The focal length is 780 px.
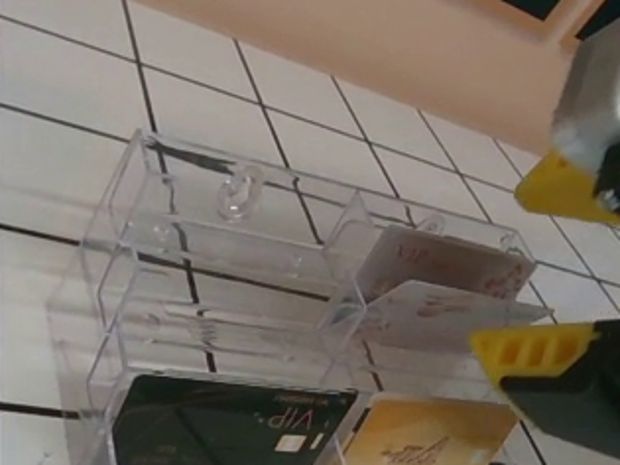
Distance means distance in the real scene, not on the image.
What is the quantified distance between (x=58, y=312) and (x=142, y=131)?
15.4 cm

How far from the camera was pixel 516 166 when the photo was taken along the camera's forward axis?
0.780 meters

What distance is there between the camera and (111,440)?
0.837 feet

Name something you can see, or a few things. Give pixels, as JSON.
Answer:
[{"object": "clear box", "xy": [103, 259]}]

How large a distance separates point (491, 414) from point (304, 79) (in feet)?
1.264

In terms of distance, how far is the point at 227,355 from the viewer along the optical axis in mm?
358

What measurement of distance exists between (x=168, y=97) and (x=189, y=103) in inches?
0.66

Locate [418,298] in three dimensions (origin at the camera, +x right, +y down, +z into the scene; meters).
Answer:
(0.044, 0.028, 0.330)

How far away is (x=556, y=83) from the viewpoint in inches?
32.34

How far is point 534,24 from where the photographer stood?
76.6 centimetres

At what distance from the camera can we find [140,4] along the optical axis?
603 mm

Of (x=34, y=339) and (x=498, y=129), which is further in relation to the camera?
(x=498, y=129)

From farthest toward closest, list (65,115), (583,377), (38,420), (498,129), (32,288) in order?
(498,129)
(65,115)
(32,288)
(38,420)
(583,377)

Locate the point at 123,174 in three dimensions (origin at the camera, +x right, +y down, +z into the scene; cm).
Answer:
(-10.1, -3.1, 41.2)

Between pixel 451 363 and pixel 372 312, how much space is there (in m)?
0.055

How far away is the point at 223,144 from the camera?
19.96 inches

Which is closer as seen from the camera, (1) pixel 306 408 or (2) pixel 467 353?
(1) pixel 306 408

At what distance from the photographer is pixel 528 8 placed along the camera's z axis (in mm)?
753
